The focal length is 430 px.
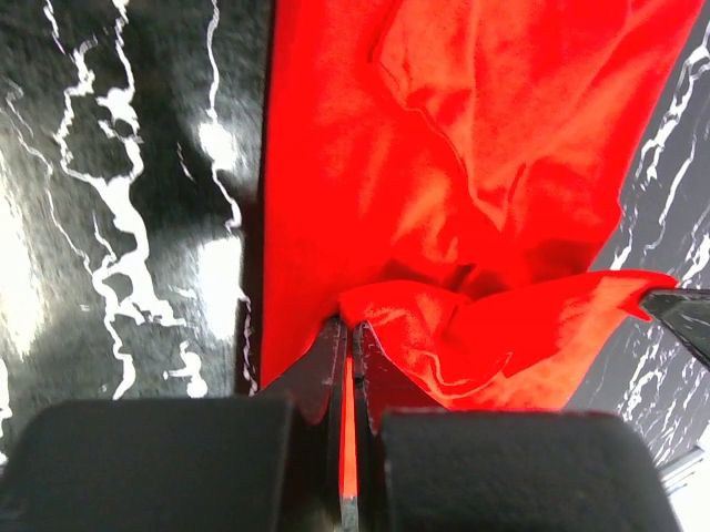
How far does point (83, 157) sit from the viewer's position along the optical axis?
0.14 m

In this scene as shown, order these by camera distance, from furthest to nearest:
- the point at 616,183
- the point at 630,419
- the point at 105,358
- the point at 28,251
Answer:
the point at 630,419 > the point at 616,183 > the point at 105,358 > the point at 28,251

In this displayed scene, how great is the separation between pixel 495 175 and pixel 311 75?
0.10 meters

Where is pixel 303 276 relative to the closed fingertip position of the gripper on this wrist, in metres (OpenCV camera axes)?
(-0.021, -0.016, 0.040)

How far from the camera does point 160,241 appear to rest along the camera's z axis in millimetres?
163

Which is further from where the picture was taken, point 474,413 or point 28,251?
point 28,251

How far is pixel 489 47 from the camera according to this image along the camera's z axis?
0.19 m

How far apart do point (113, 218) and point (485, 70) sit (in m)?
0.16

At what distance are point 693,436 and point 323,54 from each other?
747 millimetres

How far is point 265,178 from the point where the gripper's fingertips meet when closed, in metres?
0.07

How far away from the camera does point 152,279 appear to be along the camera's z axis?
16.8 cm

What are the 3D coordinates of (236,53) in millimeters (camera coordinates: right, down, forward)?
(-41, -75, 148)

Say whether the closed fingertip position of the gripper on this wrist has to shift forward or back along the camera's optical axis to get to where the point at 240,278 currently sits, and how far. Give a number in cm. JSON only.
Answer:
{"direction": "forward", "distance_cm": 3.6}

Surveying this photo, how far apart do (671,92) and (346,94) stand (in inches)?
8.81

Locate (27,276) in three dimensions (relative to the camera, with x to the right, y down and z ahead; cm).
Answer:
(-11.4, 0.2, 14.8)

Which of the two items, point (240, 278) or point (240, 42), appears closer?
point (240, 42)

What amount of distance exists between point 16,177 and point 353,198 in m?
0.12

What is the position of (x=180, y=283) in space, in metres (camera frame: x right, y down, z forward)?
(-0.071, 0.005, 0.174)

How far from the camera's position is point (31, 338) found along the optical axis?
6.19 inches

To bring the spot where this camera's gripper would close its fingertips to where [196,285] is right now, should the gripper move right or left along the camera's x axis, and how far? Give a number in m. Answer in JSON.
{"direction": "left", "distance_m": 0.064}

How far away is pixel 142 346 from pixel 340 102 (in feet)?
0.42

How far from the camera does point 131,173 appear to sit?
0.15m

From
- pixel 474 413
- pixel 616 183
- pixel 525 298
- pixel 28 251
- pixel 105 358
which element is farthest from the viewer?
pixel 616 183

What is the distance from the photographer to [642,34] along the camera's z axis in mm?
223

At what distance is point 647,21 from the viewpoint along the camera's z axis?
8.70 inches

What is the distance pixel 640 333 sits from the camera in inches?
15.29

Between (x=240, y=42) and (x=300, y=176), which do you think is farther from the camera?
(x=300, y=176)
